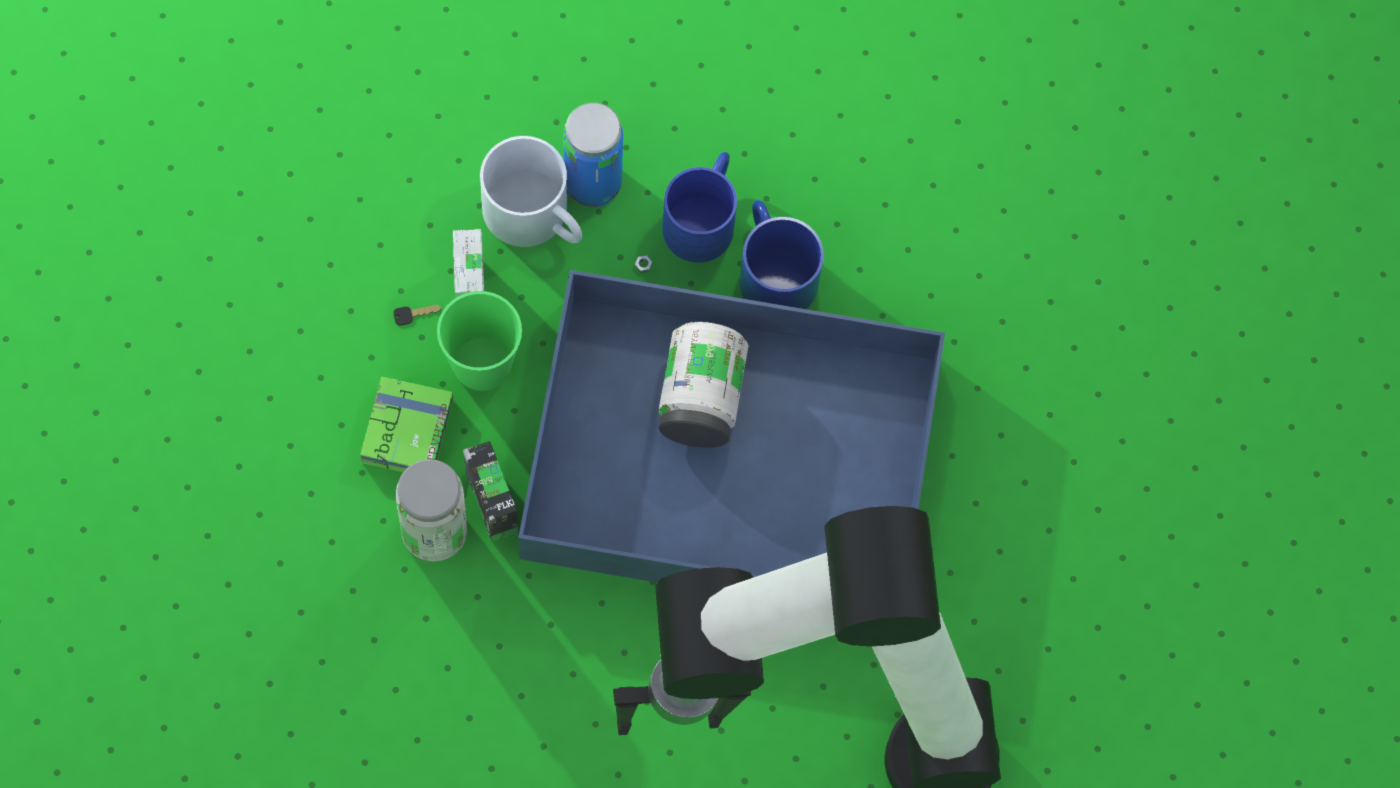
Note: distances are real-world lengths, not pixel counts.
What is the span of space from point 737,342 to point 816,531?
21.5cm

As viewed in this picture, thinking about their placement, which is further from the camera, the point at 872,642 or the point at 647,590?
the point at 647,590

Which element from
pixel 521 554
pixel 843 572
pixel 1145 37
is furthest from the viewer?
pixel 1145 37

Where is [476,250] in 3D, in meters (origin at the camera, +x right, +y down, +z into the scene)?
(-0.235, -0.151, 3.543)

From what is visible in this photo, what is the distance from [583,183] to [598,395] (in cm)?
22.7

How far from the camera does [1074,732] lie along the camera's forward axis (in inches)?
137.07

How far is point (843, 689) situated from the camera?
3.489 meters

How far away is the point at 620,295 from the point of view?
3.589 m

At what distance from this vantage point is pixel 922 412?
359.1 centimetres

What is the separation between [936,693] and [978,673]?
1.442ft

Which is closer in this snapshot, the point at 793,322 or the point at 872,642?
the point at 872,642

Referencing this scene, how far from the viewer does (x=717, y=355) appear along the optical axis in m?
3.520

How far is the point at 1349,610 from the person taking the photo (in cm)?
353.6

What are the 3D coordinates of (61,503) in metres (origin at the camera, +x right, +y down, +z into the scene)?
(-0.667, 0.114, 3.527)

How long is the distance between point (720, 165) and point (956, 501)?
43.8 centimetres

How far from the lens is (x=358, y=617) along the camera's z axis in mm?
3497

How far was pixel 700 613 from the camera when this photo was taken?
2.933 m

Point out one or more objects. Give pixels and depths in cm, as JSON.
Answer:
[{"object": "box", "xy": [490, 491], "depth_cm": 346.8}]
